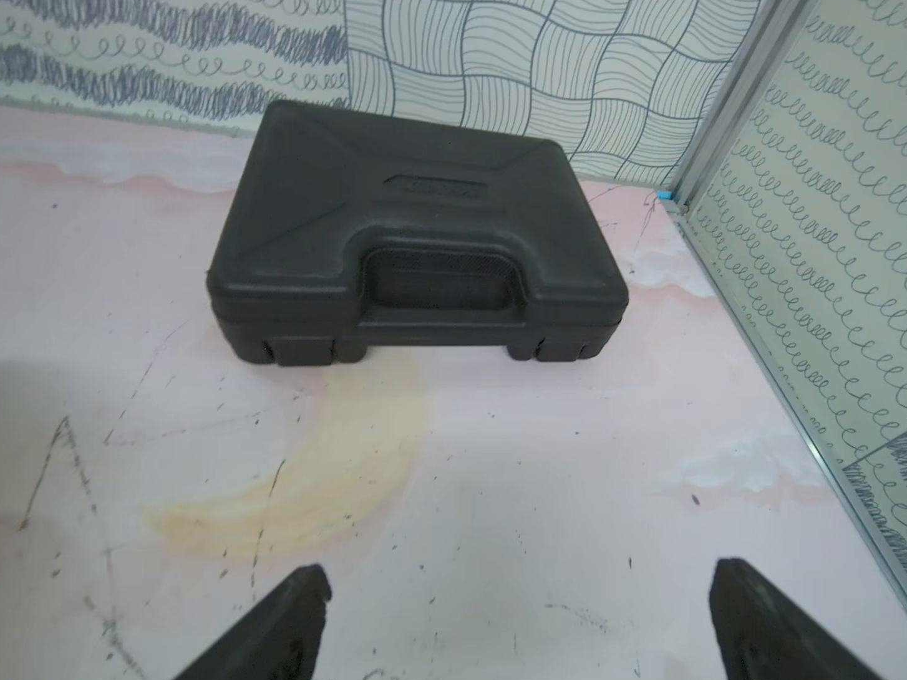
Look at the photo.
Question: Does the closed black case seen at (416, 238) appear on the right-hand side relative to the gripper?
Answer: no

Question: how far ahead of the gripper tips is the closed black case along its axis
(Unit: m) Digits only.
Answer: 0.197

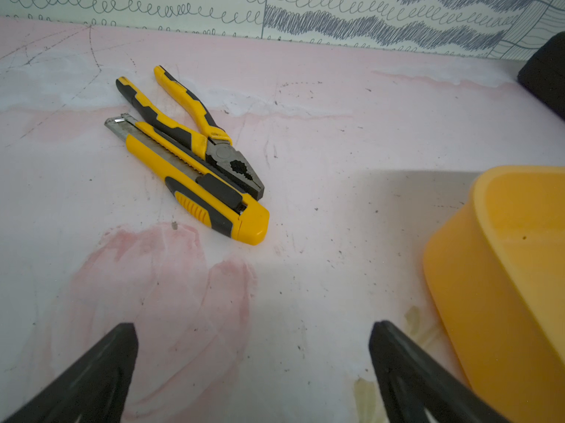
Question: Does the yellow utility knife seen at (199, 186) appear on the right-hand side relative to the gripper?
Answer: no

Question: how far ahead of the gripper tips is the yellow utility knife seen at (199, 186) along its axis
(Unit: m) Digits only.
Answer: 0.096

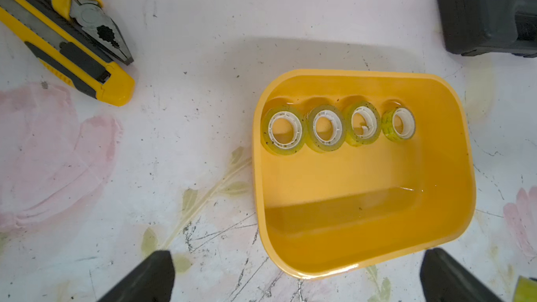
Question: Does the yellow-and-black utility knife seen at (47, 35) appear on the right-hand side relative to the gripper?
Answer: no

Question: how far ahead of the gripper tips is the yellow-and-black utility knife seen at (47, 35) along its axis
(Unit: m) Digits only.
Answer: 0.153

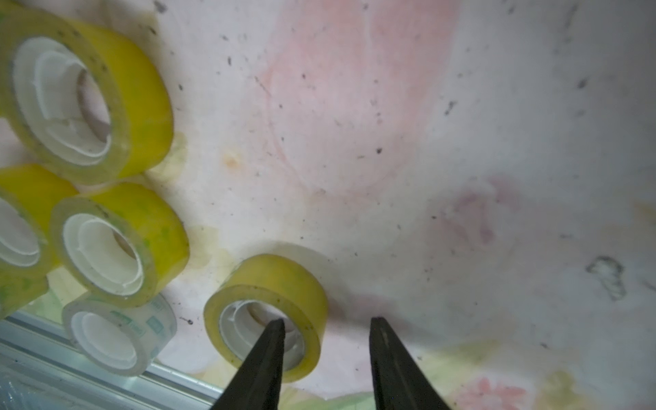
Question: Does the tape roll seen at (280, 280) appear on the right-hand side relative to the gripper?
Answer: no

